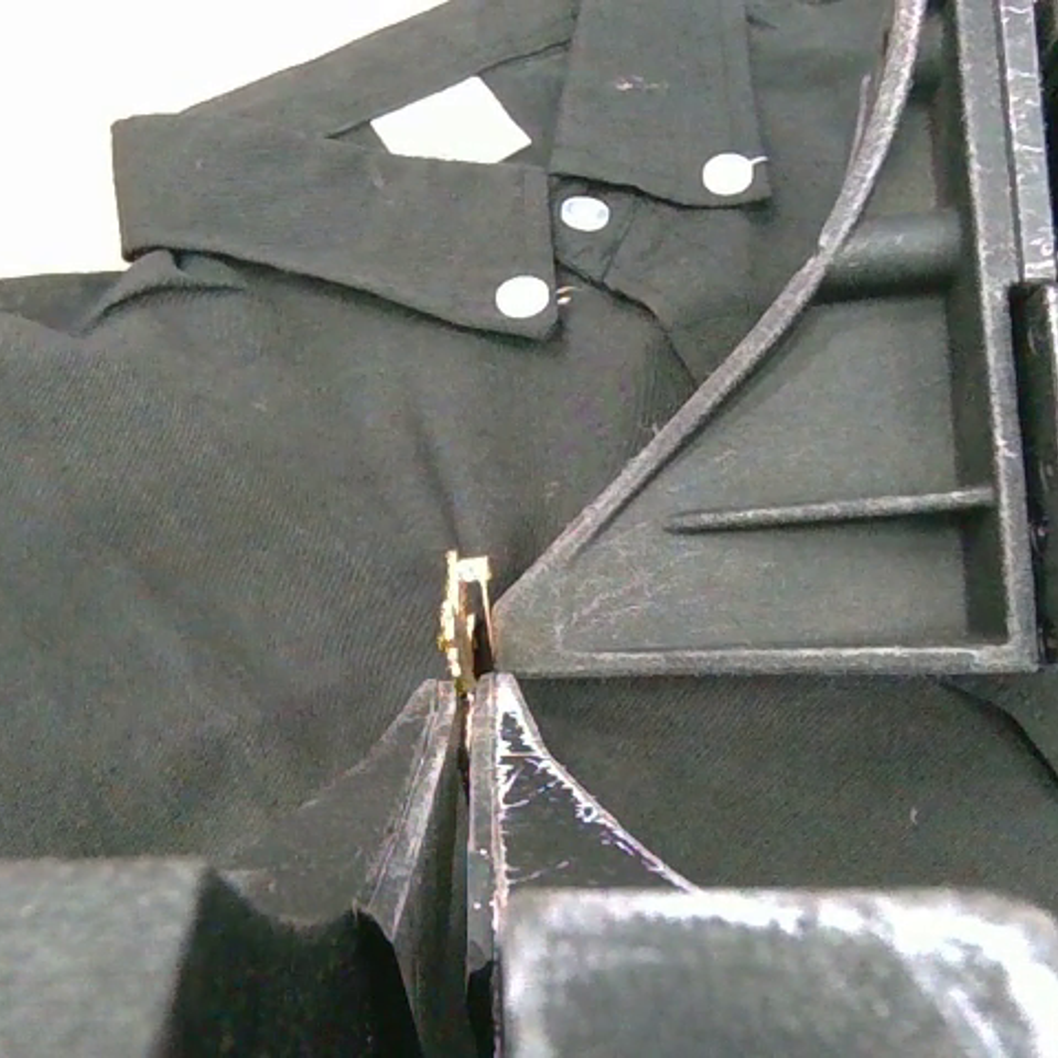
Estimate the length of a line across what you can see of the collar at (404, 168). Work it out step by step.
Real size ≈ 15.6 cm
Opposite edges: (115, 168), (763, 168)
Apparent size = 763 - 115 = 648 px
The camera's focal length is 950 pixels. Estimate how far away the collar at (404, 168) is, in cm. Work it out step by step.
Distance from the camera = focal length · real size / apparent size = 950 · 15.6 / 648 = 22.9 cm
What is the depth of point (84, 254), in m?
0.221
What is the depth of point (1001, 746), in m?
0.174
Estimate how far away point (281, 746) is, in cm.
16.5
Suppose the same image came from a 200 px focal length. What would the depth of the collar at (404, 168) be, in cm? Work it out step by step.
Distance from the camera = focal length · real size / apparent size = 200 · 15.6 / 648 = 4.8 cm
